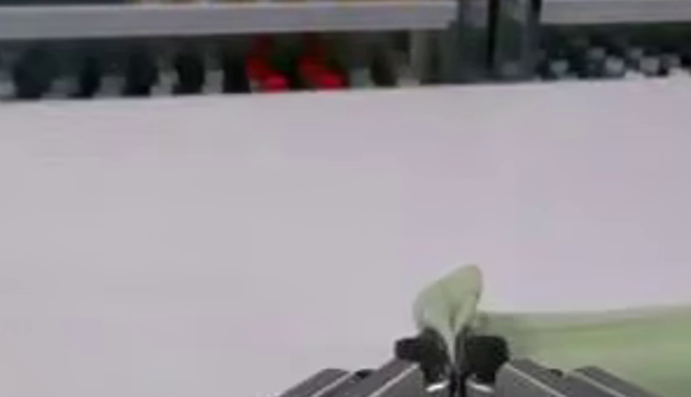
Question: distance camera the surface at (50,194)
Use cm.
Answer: 40.0 centimetres

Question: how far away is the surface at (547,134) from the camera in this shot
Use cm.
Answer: 47.7 centimetres

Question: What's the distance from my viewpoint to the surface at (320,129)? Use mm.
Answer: 473 millimetres

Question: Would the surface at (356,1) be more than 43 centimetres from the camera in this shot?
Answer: Yes

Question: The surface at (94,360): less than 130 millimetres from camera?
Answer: No

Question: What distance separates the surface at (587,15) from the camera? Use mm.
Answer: 1086 millimetres

